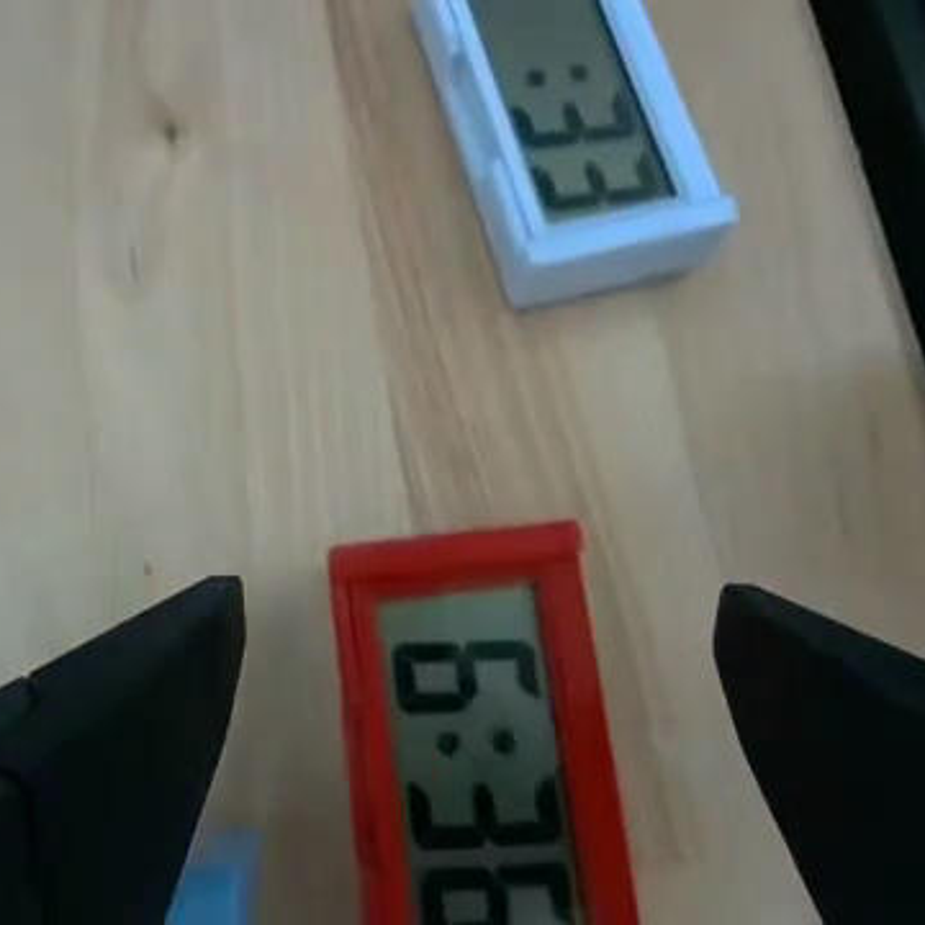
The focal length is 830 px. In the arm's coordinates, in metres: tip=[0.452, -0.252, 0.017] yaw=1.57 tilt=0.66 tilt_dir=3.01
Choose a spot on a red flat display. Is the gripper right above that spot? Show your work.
Red flat display: pixel (474, 733)
Going straight down, the gripper lands at: (469, 619)
Gap right in the picture ≈ 0.000 m
Gap up in the picture ≈ -0.014 m
Picture right, in the arm's axes = (cos(yaw), sin(yaw)) = (cos(1.57), sin(1.57)) = (0.001, 1.000)
Picture up, in the arm's axes = (-sin(yaw), cos(yaw)) = (-1.000, 0.001)
Move = gap right × picture right + gap up × picture up = 0.000 × (0.001, 1.000) + (-0.014) × (-1.000, 0.001) = (0.014, 0.000) m
New position = tip + move = (0.452, -0.252) + (0.014, 0.000) = (0.466, -0.252) m
Distance to move = √(0.014² + 0.000²) = 0.014 m
Lined up (within 0.02 m)? 0.014 < 0.02, so yes
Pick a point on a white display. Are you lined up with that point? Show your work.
White display: pixel (581, 129)
Going straight down, the gripper lands at: (469, 619)
Gap right in the picture ≈ 0.019 m
Gap up in the picture ≈ 0.078 m
Picture right, in the arm's axes = (cos(yaw), sin(yaw)) = (cos(1.57), sin(1.57)) = (0.001, 1.000)
Picture up, in the arm's axes = (-sin(yaw), cos(yaw)) = (-1.000, 0.001)
Move = gap right × picture right + gap up × picture up = 0.019 × (0.001, 1.000) + 0.078 × (-1.000, 0.001) = (-0.078, 0.019) m
New position = tip + move = (0.452, -0.252) + (-0.078, 0.019) = (0.374, -0.233) m
Distance to move = √((-0.078)² + 0.019²) = 0.080 m
Lined up (within 0.02 m)? 0.080 ≥ 0.02, so no
